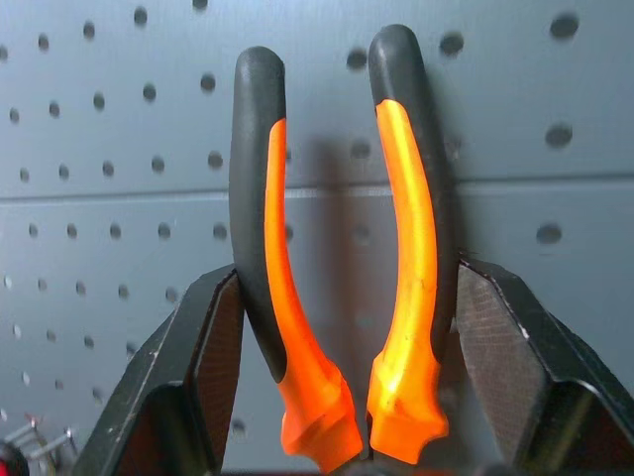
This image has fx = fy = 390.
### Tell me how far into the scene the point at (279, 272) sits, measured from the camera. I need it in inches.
3.4

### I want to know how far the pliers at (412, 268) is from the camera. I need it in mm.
87

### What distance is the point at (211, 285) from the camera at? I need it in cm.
8.0

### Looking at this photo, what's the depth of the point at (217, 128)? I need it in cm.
13.0

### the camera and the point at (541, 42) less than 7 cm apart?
No.

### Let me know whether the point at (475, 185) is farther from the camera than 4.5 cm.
Yes.

